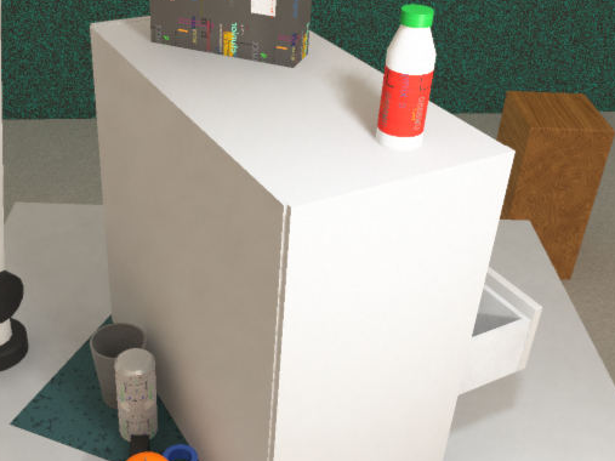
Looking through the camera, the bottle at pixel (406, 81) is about 78.0 cm away.
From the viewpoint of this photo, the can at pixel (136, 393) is 106.7 cm away.
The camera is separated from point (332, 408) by 89.1 cm.
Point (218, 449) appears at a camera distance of 102.0 cm.
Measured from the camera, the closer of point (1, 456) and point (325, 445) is point (325, 445).
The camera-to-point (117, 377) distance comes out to 106.6 cm.
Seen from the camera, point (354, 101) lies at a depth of 91.7 cm.
